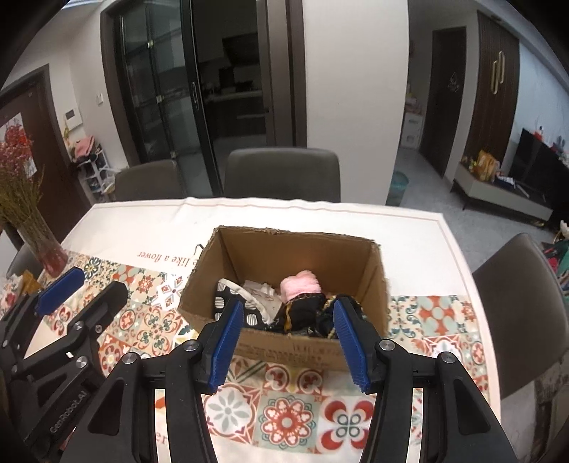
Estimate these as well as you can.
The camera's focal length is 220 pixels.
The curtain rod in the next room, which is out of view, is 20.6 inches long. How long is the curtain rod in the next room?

The curtain rod in the next room is 20.6 inches long.

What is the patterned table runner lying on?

A white table.

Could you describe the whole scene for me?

An open cardboard box holding a few bundled items, one of them pink, sits on a white table with a colorful tile-patterned runner. Black robot grippers with blue tips reach in from the bottom and left, and dark chairs stand around the table. Behind it are white walls, dark-framed glass doors and a hallway leading to another part of the home.

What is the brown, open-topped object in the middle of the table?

It is an open cardboard box.

For this image, determine the depth of point <254, 385>. Roughly is fine.

289 millimetres

